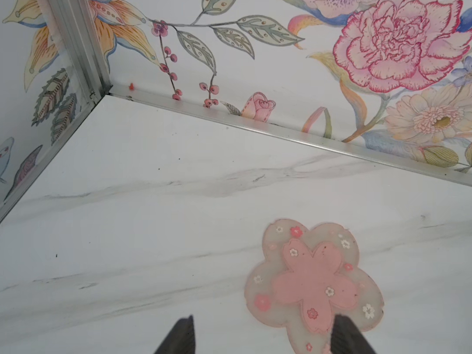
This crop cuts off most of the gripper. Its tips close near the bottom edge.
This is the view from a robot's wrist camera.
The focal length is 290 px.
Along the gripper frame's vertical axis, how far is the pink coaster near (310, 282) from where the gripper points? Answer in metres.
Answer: 0.17 m down
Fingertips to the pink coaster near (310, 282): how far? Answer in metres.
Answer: 0.25 m
